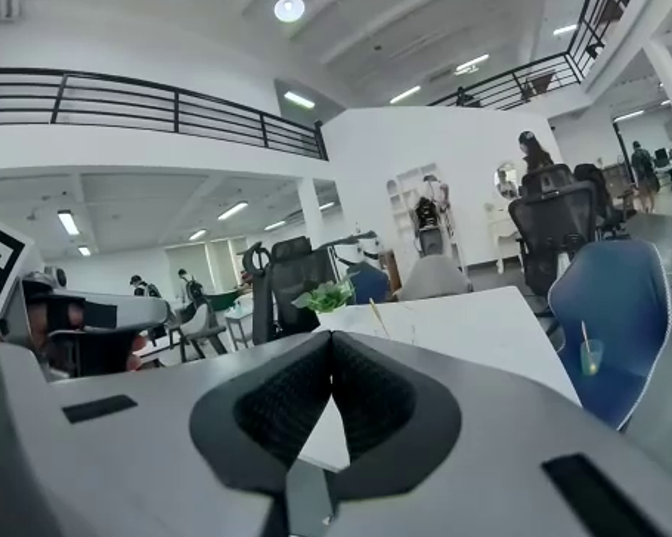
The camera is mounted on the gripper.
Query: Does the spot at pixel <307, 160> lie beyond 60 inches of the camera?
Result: yep
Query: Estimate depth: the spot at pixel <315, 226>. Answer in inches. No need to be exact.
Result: Approximately 148 inches.
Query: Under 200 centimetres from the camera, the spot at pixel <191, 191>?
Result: nope
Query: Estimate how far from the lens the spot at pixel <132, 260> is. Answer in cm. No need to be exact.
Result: Roughly 492 centimetres.
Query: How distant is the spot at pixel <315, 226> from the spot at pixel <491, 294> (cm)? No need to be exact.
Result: I get 332 centimetres.
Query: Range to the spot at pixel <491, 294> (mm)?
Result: Its depth is about 676 millimetres.
